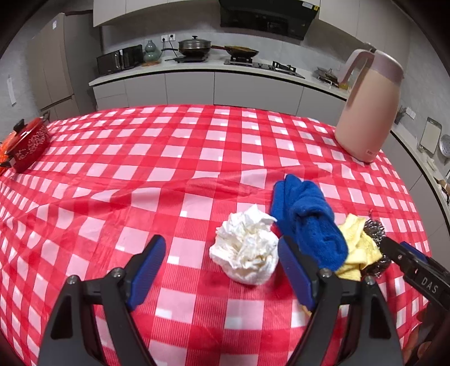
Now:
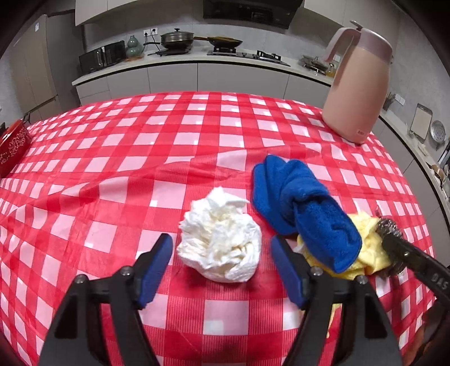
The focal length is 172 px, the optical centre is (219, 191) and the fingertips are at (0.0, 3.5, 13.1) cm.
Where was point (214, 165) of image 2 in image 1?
[238, 182]
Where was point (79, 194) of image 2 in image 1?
[110, 200]
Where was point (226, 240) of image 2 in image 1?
[253, 249]
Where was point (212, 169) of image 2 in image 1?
[236, 185]
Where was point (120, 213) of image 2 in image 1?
[151, 221]
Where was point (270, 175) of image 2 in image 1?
[287, 194]
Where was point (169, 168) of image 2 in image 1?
[199, 183]
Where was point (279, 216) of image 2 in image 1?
[290, 228]
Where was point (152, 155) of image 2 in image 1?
[180, 168]
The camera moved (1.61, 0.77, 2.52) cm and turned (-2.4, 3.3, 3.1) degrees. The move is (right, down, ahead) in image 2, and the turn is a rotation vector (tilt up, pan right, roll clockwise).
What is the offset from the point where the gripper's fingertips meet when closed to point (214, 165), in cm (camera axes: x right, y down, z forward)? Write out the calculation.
Same point in image 1: (238, 182)
Lens distortion: small
Without the rotation = (238, 182) rotated by (2.4, -3.3, -3.1) degrees = (227, 174)
Parallax in x = 227 - 214 = 13 px
Pixels from centre = 227 - 219 = 8 px
Depth = (focal length · move right - pixels from centre · move ahead) / parallax = (172 · 1.61 - 8 · 2.52) / 13 = (276.92 - 20.16) / 13 = 256.76 / 13 = 19.8 cm
Right of the camera = (x - centre x) · depth / focal length = (214 - 219) · 19.8 / 172 = -0.6 cm
Down from the camera = (y - centre y) · depth / focal length = (165 - 191) · 19.8 / 172 = -3.0 cm
From the fingertips = (right, down, depth) - fingertips = (-0.6, -3.0, 19.8) - (0.0, 3.5, 13.1) = (-0.6, -6.5, 6.7) cm
Would closing now pinch that exact spot? no
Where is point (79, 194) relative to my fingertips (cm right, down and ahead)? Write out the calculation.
Same point in image 1: (110, 200)
Lens distortion: too large to triangulate
Estimated depth ≈ 15.0 cm
Right of the camera ≈ -16.1 cm
Down from the camera ≈ 0.3 cm
From the fingertips = (right, down, depth) - fingertips = (-16.1, 0.3, 15.0) - (0.0, 3.5, 13.1) = (-16.1, -3.2, 1.9) cm
Would closing now pinch that exact spot? no
